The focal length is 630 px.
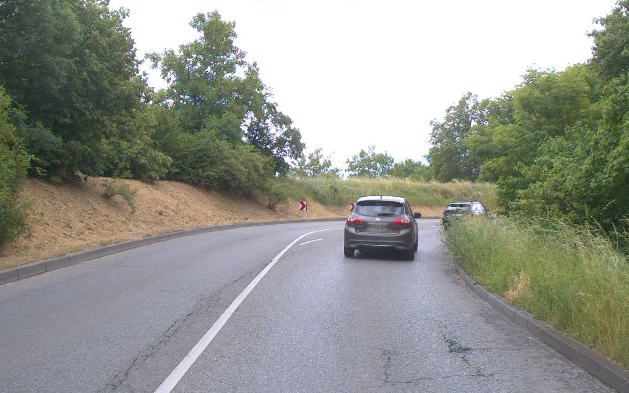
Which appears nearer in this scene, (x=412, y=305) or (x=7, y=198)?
(x=412, y=305)

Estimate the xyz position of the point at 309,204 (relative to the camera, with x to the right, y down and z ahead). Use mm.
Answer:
(-320, 524, 42900)

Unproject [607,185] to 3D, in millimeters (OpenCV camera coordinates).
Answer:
(5335, -190, 11223)

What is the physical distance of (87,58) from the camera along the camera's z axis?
22.4 meters

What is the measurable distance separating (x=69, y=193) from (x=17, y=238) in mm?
8501

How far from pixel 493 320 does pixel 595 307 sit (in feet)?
6.35

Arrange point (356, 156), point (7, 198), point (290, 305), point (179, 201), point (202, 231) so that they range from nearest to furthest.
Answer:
point (290, 305)
point (7, 198)
point (202, 231)
point (179, 201)
point (356, 156)

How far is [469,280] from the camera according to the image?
1155cm

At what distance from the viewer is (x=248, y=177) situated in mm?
35189

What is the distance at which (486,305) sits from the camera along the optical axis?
29.6 feet

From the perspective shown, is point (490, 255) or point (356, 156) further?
point (356, 156)

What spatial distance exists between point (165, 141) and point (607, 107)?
79.9ft

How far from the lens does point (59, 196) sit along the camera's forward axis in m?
19.4

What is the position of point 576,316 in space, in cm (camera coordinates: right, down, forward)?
(273, 120, 646)

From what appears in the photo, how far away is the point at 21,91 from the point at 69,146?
94.3 inches

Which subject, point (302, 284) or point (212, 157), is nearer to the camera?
point (302, 284)

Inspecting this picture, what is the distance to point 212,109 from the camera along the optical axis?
39.4 metres

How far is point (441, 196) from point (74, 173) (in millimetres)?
40514

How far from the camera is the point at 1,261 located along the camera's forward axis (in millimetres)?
11427

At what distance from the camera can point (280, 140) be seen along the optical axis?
4499 cm

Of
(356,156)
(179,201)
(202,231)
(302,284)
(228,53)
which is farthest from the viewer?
(356,156)

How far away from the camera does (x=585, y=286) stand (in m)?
6.50

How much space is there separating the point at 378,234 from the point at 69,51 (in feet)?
34.4
